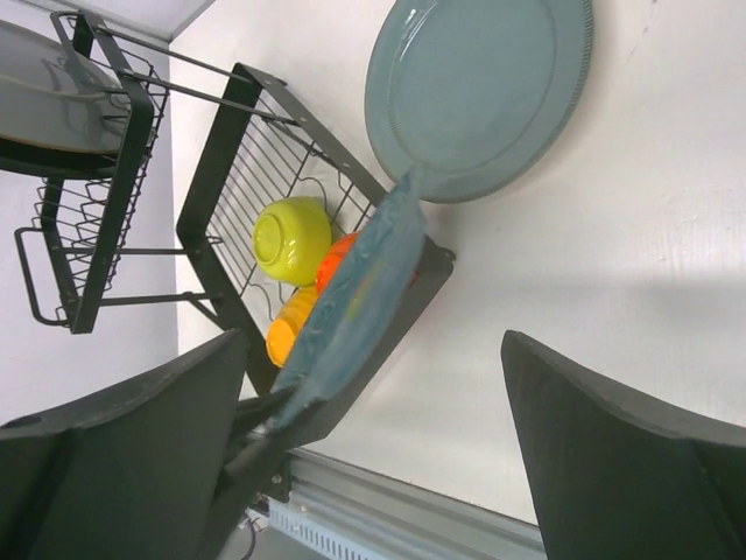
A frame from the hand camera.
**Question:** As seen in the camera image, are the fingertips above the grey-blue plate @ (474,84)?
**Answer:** no

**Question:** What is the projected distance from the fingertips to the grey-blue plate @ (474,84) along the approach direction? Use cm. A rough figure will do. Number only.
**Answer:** 30

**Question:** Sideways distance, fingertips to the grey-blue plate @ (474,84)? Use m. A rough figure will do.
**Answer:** 0.09 to the right

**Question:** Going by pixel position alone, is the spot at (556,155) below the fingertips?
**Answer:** no

